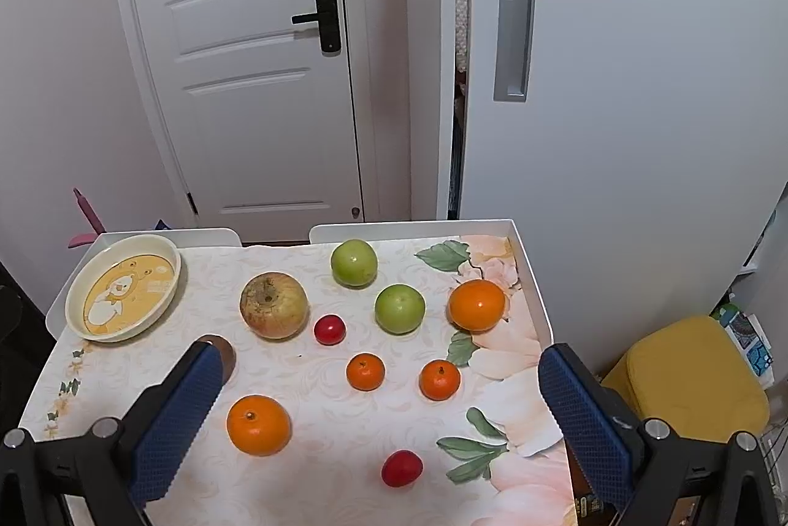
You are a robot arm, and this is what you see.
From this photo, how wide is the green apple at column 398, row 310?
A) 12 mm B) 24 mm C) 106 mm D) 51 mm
D) 51 mm
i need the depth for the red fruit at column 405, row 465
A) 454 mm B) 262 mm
B) 262 mm
